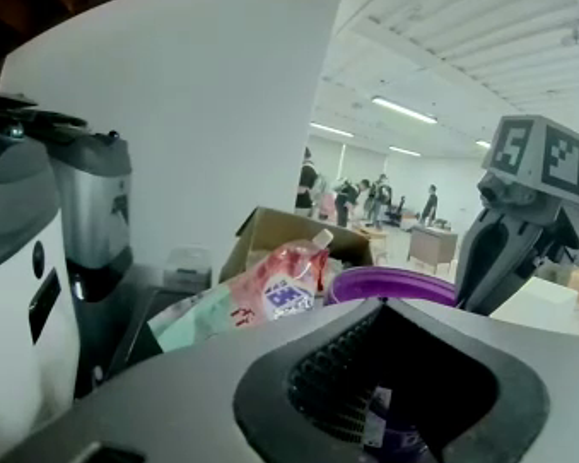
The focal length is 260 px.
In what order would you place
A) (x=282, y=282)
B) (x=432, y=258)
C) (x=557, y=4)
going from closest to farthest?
1. (x=282, y=282)
2. (x=557, y=4)
3. (x=432, y=258)

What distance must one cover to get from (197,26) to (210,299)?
1356mm

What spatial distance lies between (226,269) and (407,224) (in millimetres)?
4232

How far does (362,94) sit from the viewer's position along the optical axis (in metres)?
3.510

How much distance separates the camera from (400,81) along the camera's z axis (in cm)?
272.8

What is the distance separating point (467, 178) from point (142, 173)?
4928 mm

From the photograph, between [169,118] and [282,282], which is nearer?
[282,282]

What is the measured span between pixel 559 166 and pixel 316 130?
4.797 meters

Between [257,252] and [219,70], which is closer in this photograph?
[257,252]

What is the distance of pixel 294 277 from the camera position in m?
0.405

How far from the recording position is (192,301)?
1.143ft

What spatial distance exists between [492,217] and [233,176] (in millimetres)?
1299

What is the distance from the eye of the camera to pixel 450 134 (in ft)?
12.337

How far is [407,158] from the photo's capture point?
455.4 cm

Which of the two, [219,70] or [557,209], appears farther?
[219,70]

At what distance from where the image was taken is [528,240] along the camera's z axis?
15.2cm

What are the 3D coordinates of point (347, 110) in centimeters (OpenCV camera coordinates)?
(89.5, -202.8, 394.9)

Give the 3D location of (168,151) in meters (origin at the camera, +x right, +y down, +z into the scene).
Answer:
(-0.605, -0.360, 1.248)

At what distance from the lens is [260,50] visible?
119.0 centimetres

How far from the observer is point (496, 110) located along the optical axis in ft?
8.235

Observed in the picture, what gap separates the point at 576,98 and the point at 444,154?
111.42 inches

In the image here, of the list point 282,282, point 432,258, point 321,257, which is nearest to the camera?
point 282,282

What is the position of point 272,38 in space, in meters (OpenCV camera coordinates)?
(-0.158, -1.007, 1.180)
